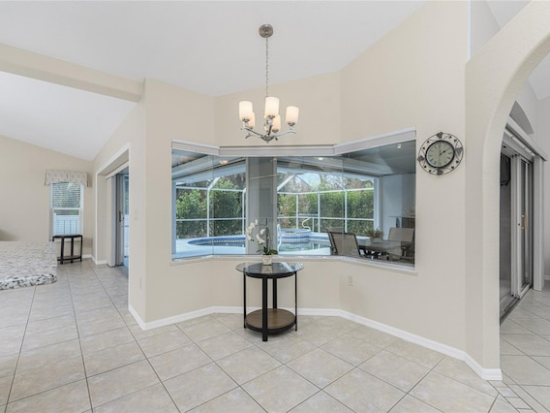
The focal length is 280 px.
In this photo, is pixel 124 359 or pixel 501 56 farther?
pixel 124 359

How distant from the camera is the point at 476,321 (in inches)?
86.0

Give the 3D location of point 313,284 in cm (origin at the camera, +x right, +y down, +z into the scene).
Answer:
(48, 97, 347)

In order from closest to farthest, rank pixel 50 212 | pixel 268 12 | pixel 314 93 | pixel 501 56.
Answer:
1. pixel 501 56
2. pixel 268 12
3. pixel 314 93
4. pixel 50 212

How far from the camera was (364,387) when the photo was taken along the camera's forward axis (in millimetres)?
2035

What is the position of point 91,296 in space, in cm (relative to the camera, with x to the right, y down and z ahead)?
(-282, 138, 447)

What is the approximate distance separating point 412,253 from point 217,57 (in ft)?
9.36

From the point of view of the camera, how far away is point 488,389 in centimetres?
195

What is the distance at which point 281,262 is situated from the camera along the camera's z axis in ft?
11.3

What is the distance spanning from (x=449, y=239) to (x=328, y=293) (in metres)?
1.56

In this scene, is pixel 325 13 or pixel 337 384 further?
pixel 325 13

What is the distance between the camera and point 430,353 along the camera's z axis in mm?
2463

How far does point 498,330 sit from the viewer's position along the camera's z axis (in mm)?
2104

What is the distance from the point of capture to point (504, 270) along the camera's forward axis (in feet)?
12.5

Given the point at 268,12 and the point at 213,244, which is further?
the point at 213,244

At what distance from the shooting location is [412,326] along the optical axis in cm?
267

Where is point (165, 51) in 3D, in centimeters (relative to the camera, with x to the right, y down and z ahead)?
(-108, -152, 282)

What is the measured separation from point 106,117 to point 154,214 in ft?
7.19

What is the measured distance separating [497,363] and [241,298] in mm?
2620

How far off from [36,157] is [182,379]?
7397 millimetres

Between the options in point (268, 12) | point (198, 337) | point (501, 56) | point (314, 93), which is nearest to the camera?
point (501, 56)

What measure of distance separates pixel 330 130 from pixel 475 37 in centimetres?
160

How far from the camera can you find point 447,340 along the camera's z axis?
7.98ft
